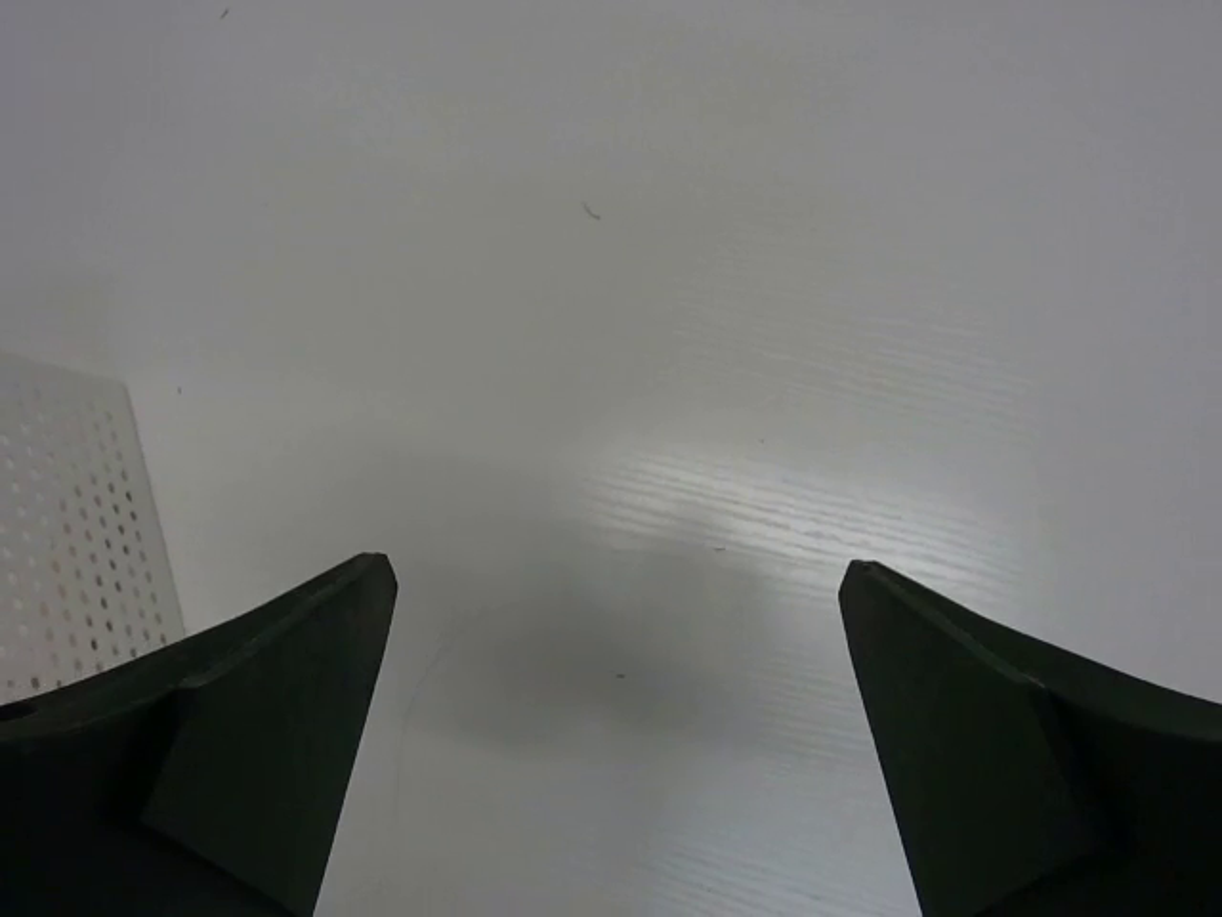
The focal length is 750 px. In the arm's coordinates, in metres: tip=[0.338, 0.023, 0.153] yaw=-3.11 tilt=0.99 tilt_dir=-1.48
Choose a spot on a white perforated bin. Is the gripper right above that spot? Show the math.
White perforated bin: pixel (86, 587)
Where the gripper would land: (651, 572)
Error right in the image ≈ -0.252 m
Error up in the image ≈ -0.005 m
Image right, in the arm's axes = (cos(yaw), sin(yaw)) = (cos(-3.11), sin(-3.11)) = (-1.000, -0.032)
Image up, in the arm's axes = (-sin(yaw), cos(yaw)) = (0.032, -1.000)
Move = error right · image right + error up · image up = -0.252 · (-1.000, -0.032) + (-0.005) · (0.032, -1.000) = (0.252, 0.013) m
New position = tip + move = (0.338, 0.023) + (0.252, 0.013) = (0.590, 0.036) m
Distance to move = √(0.252² + 0.013²) = 0.252 m
Lined up (within 0.02 m)? 0.252 ≥ 0.02, so no
